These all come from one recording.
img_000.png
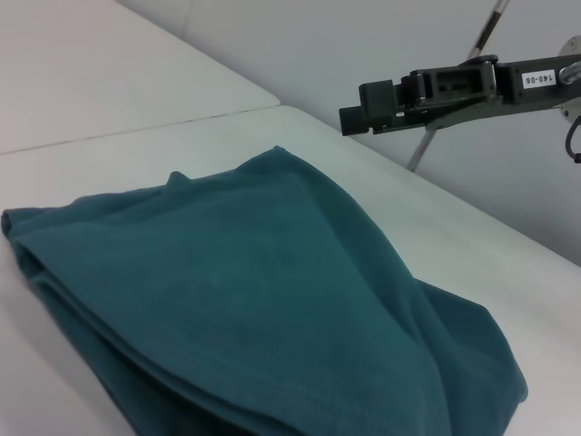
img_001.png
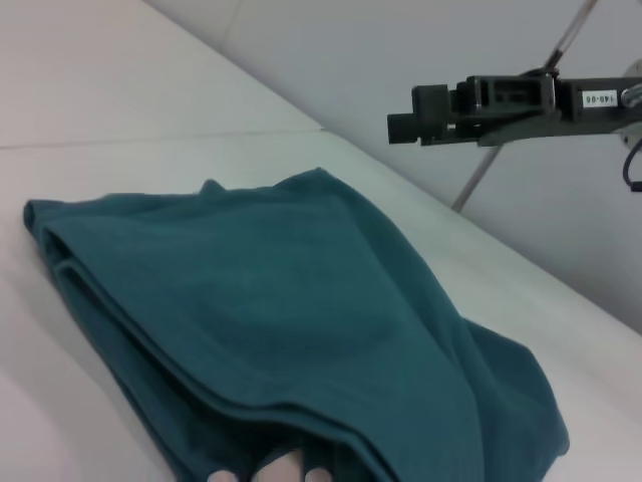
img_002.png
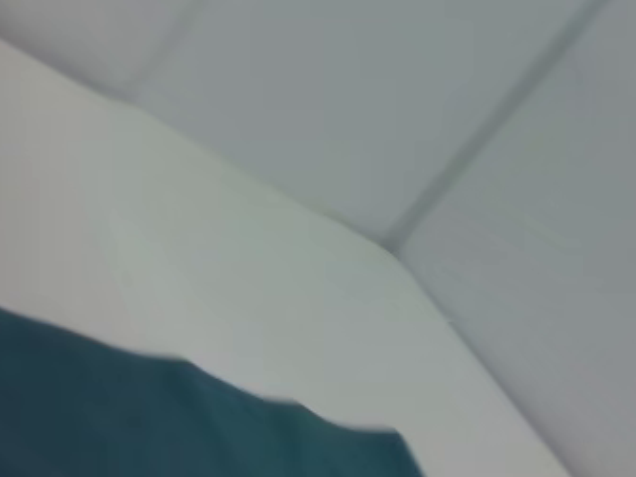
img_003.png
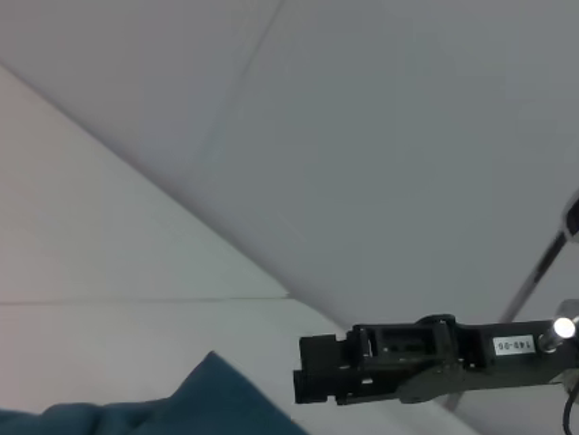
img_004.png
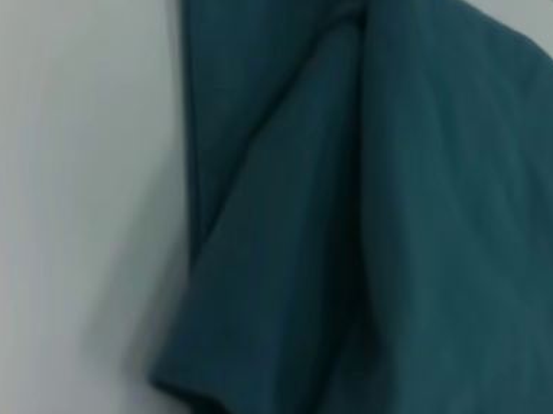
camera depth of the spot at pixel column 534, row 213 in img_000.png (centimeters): 67.3
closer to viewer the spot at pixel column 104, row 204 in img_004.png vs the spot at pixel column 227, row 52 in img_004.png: spot at pixel column 104, row 204 in img_004.png
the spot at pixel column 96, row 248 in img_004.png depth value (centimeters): 19.9
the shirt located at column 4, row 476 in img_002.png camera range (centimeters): 44.7
